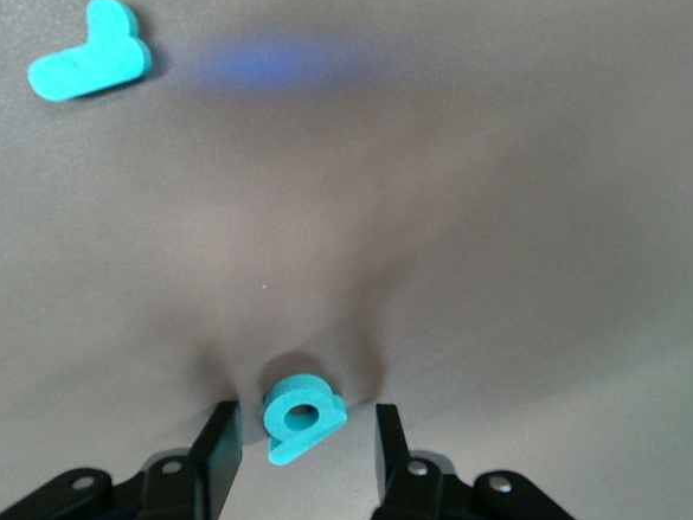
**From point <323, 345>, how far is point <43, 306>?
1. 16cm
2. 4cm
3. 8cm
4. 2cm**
3

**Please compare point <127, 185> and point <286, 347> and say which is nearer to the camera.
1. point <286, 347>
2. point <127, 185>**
2

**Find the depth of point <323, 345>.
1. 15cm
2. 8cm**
1

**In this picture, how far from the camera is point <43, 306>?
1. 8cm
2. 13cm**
2

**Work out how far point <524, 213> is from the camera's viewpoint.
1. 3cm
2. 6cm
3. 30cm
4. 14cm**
4

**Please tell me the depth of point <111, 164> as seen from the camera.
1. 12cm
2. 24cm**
1

